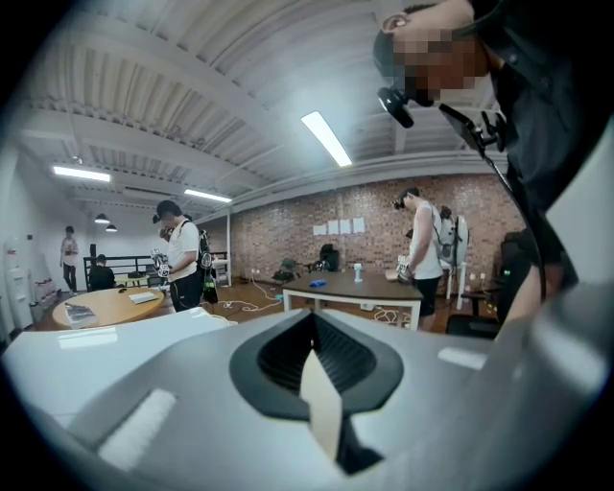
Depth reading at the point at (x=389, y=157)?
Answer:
6.6 feet
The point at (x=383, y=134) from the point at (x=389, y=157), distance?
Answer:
1.3 feet
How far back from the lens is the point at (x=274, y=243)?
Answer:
12.1 feet
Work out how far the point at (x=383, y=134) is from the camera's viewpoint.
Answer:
6.3 feet
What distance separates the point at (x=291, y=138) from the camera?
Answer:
6.4 feet
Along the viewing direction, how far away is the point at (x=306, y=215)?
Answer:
10.7 feet
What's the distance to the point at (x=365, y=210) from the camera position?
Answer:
8.8 feet
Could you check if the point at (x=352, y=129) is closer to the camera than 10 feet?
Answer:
yes
